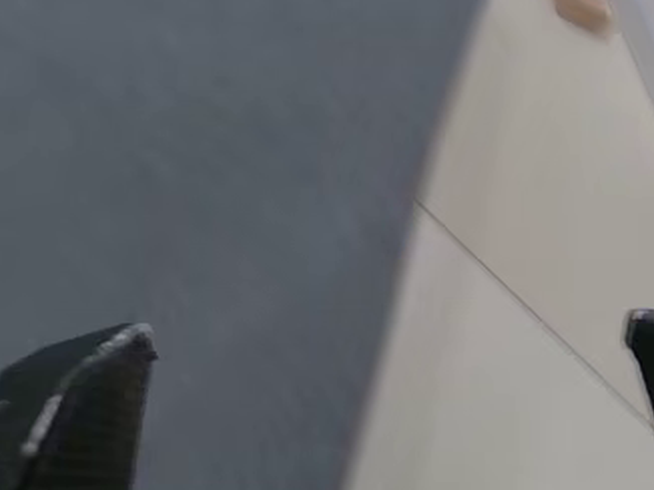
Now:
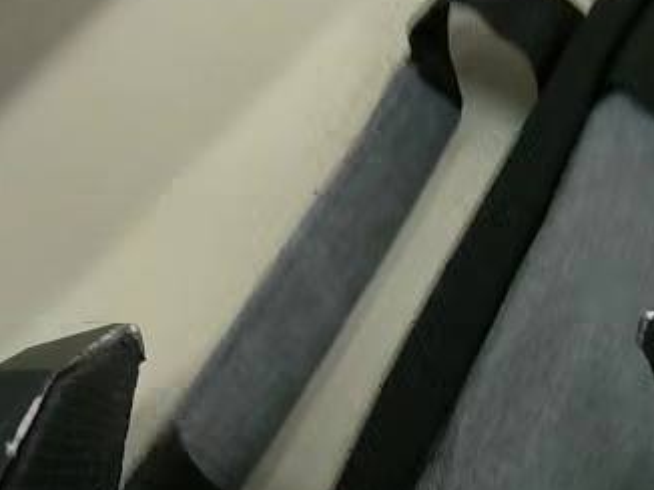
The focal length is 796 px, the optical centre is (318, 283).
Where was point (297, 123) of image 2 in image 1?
out of view
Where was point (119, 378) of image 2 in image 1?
on the gripper
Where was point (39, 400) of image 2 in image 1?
on the gripper
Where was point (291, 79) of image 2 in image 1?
out of view
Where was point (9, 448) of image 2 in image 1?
on the gripper
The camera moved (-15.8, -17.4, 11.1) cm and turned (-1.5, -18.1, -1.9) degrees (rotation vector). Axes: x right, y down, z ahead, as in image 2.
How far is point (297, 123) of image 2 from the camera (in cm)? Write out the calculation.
In image 1: out of view, so can't triangulate
Estimated depth ≈ 16.2 cm
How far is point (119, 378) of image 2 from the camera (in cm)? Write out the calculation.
In image 1: it moves with the camera, so can't triangulate
Estimated depth ≈ 9.5 cm
